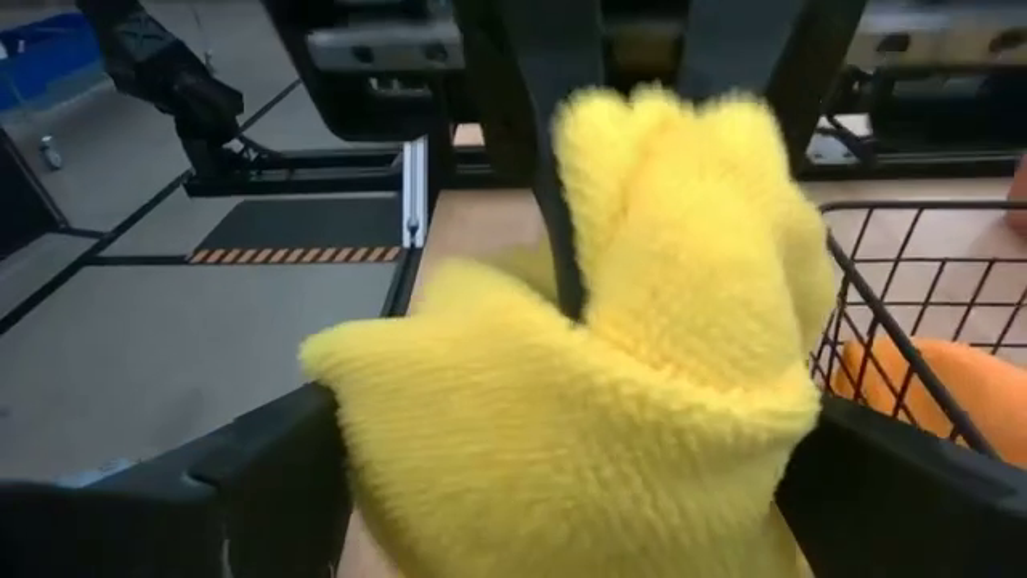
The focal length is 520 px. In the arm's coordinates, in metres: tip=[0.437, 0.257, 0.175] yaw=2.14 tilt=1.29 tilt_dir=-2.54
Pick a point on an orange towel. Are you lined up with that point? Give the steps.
Orange towel: pixel (986, 382)
Going straight down, the gripper lands at: (566, 380)
Gap right in the image ≈ 0.168 m
Gap up in the image ≈ 0.067 m
Image right, in the arm's axes = (cos(yaw), sin(yaw)) = (cos(2.14), sin(2.14)) = (-0.539, 0.842)
Image up, in the arm's axes = (-sin(yaw), cos(yaw)) = (-0.842, -0.539)
Move = gap right × image right + gap up × image up = 0.168 × (-0.539, 0.842) + 0.067 × (-0.842, -0.539) = (-0.147, 0.105) m
New position = tip + move = (0.437, 0.257) + (-0.147, 0.105) = (0.290, 0.362) m
Length of the move = √((-0.147)² + 0.105²) = 0.181 m
Lined up (within 0.02 m)? 0.181 ≥ 0.02, so no
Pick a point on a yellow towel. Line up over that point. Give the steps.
Yellow towel: pixel (572, 448)
Going straight down, the gripper lands at: (566, 380)
Gap right in the image ≈ 0.000 m
Gap up in the image ≈ -0.039 m
Image right, in the arm's axes = (cos(yaw), sin(yaw)) = (cos(2.14), sin(2.14)) = (-0.539, 0.842)
Image up, in the arm's axes = (-sin(yaw), cos(yaw)) = (-0.842, -0.539)
Move = gap right × image right + gap up × image up = 0.000 × (-0.539, 0.842) + (-0.039) × (-0.842, -0.539) = (0.033, 0.021) m
New position = tip + move = (0.437, 0.257) + (0.033, 0.021) = (0.470, 0.278) m
Length of the move = √(0.033² + 0.021²) = 0.039 m
Lined up before moving (within 0.02 m)? 0.039 ≥ 0.02, so no
